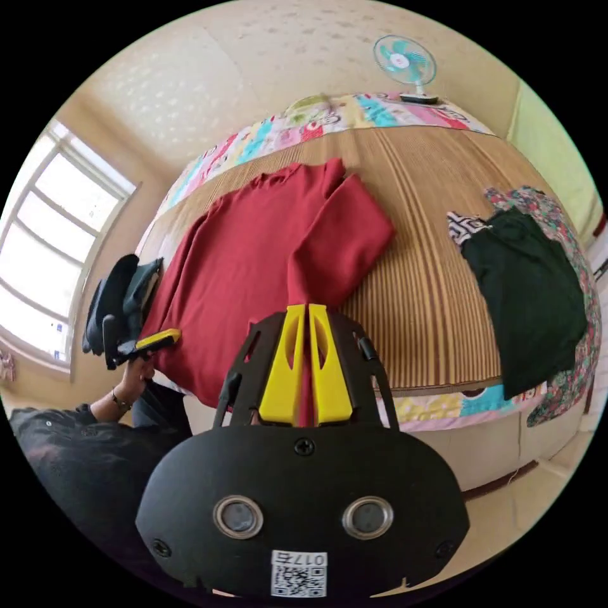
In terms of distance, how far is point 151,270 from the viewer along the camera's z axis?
625 millimetres

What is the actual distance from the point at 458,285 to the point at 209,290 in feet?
1.97

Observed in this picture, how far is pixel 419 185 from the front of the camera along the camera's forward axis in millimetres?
342

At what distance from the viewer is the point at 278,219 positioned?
1.486 ft

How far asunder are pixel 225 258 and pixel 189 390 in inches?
15.52

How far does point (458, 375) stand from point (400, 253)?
25.4 centimetres

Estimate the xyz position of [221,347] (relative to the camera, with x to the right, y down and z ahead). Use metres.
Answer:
(-0.199, 0.087, 0.400)

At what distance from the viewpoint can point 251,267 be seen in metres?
0.43

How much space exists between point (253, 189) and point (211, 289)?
40.5cm

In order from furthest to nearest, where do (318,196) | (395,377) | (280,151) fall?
1. (280,151)
2. (318,196)
3. (395,377)

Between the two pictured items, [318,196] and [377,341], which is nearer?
[377,341]

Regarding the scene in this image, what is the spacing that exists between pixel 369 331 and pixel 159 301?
0.75 metres

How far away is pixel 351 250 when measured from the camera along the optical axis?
0.32 m

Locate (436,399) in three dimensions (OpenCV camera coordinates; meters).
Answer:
(0.215, 0.143, 0.224)

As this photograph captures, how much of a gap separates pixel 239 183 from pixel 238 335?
0.69 metres

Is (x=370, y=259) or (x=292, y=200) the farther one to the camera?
(x=292, y=200)

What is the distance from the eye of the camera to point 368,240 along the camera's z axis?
1.029 ft

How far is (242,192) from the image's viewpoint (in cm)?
57.1

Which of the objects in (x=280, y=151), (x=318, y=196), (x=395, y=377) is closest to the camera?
(x=395, y=377)

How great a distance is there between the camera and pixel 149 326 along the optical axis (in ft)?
1.87

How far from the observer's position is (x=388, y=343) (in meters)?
0.29

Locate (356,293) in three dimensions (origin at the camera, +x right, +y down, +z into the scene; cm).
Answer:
(10.1, -3.4, 33.1)

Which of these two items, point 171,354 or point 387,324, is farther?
point 171,354
